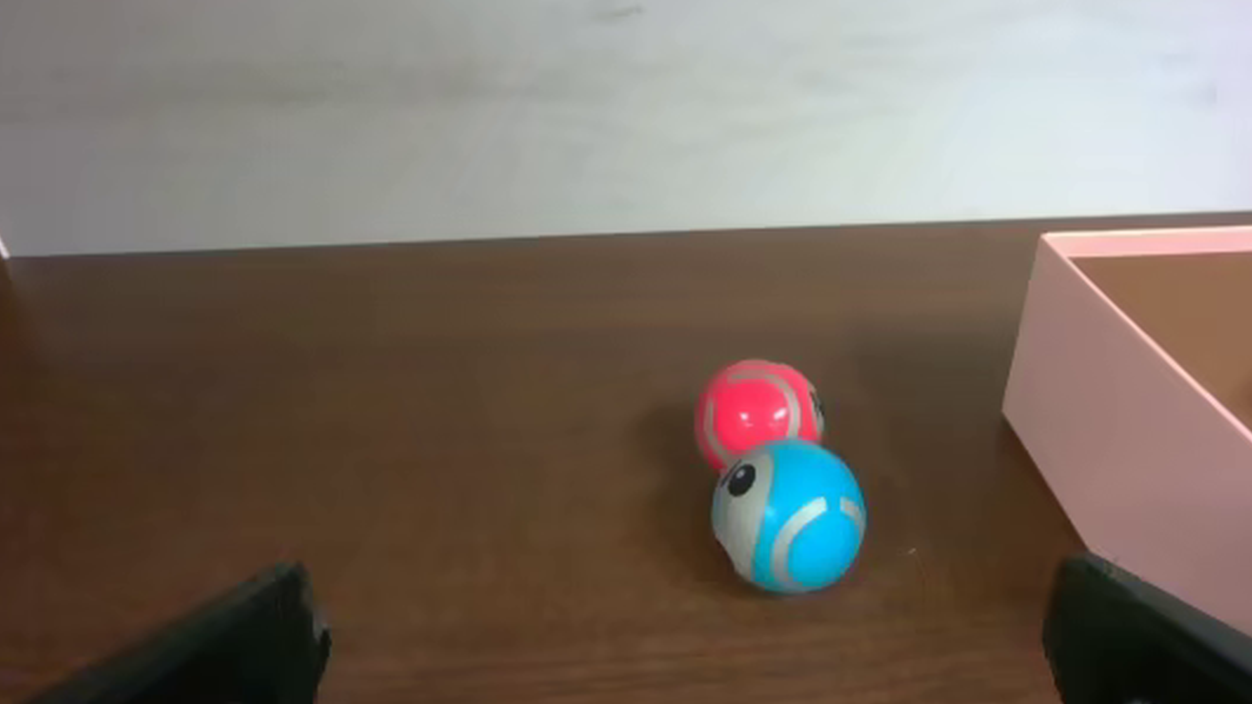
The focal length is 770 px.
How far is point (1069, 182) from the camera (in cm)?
61.9
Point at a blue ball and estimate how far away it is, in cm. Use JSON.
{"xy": [789, 519], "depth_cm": 27.4}
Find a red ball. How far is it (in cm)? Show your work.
Location: (758, 406)
Opposite edges: (696, 425), (813, 390)
Apparent size = √((813 − 696)² + (425 − 390)²) = 122 px
Real size ≈ 5.5 cm
Distance = focal length × real size / apparent size = 770 × 5.5 / 122 = 34.7 cm
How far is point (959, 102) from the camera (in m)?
0.584
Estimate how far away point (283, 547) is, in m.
0.335
